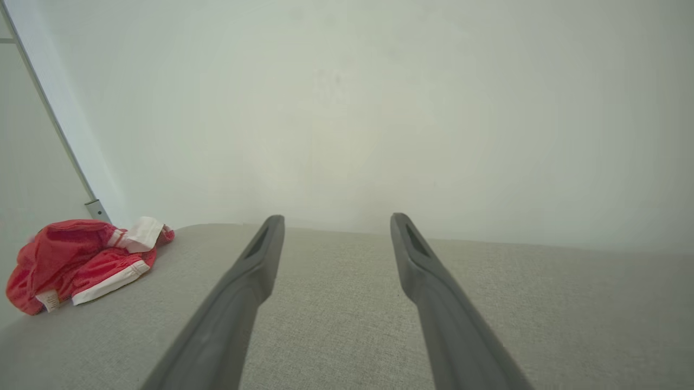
[request] Say whether the point at (424,272) is located less than 17 cm from the camera that shot this. (yes/no)
[reply] Yes.
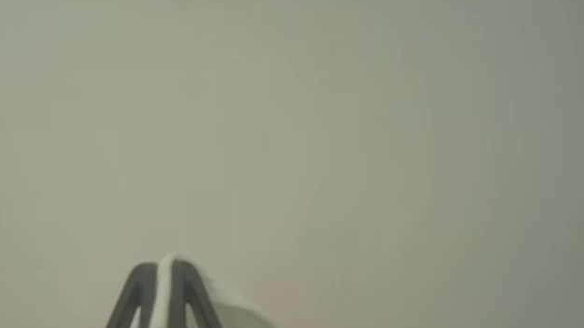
[request] Say whether the point at (321,322) is located less than 10 cm from the camera that shot this. (yes/no)
[reply] No.
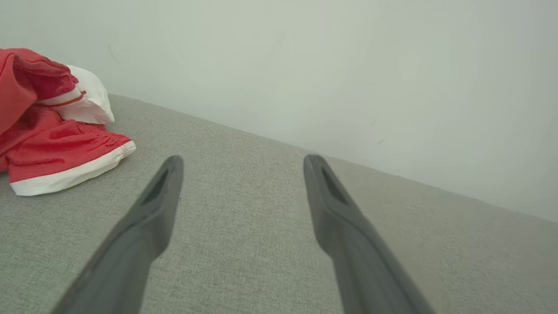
[request] Say whether the point at (300,300) is located less than 40 cm from the camera that shot this. (yes/no)
[reply] Yes.
